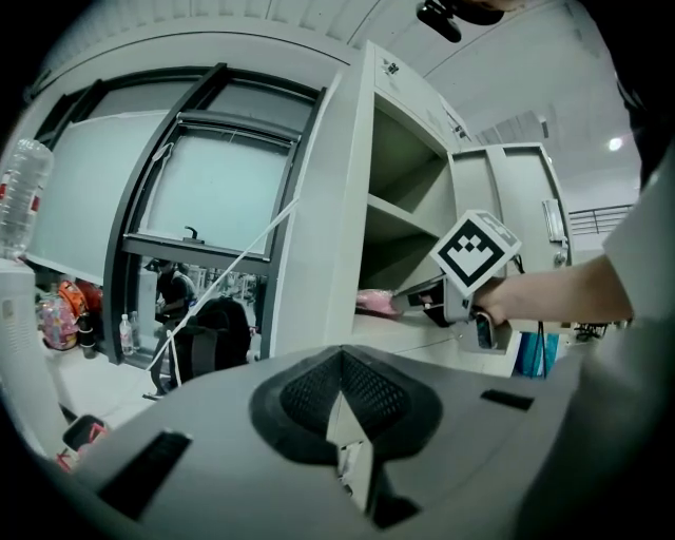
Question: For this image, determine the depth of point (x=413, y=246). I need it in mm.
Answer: Estimated at 413 mm.

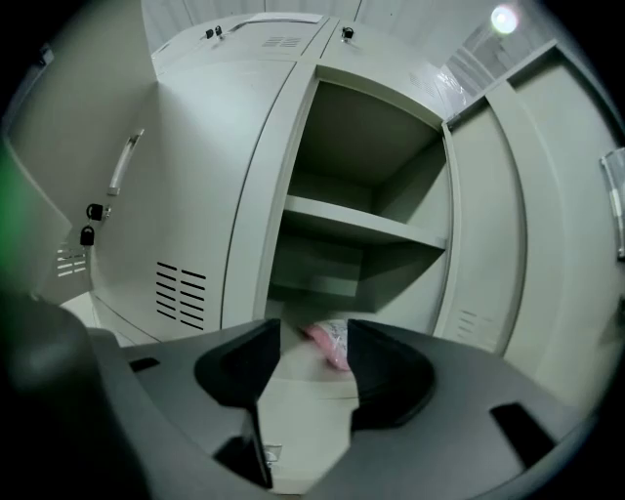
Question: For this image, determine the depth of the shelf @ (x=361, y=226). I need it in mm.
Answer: Estimated at 196 mm.

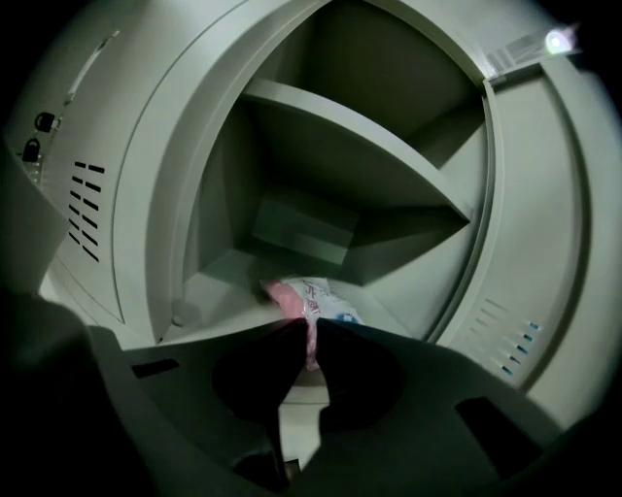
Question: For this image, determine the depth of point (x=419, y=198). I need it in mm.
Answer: Estimated at 180 mm.

